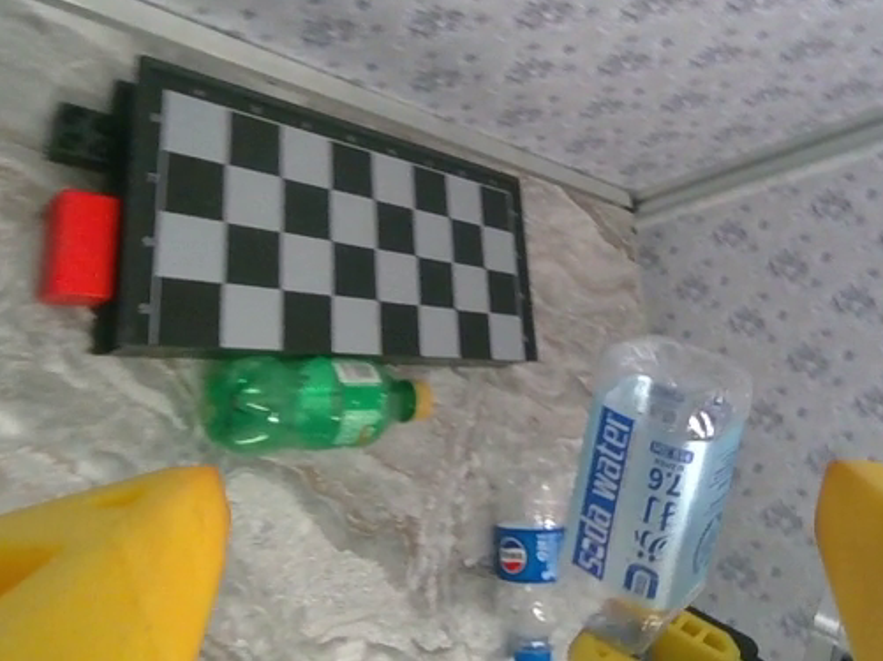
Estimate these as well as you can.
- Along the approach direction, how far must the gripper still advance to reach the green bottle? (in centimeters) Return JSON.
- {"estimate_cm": 27.1}
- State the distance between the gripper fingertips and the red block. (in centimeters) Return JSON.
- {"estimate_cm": 37.4}
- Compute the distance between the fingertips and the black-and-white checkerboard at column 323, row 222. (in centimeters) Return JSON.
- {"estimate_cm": 42.6}
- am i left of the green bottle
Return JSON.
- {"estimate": false}
